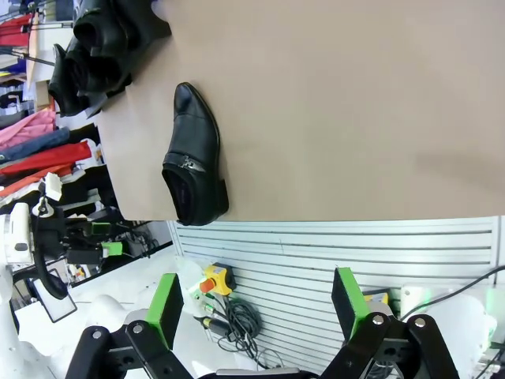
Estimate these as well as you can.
- Is the lone shoe seen at x=193, y=170 thinner than 18 cm across? True or false?
- True.
- Which way must the black shoe seen at x=99, y=43 move to be centred horizontally in the photo, right or left?
- Right.
- Which horizontal direction does the black shoe seen at x=99, y=43 take toward the lone shoe seen at x=193, y=170 in this image, right or left?
- Right.
- In the image, should the lone shoe seen at x=193, y=170 move up or down to reach the black shoe seen at x=99, y=43?
- Up.
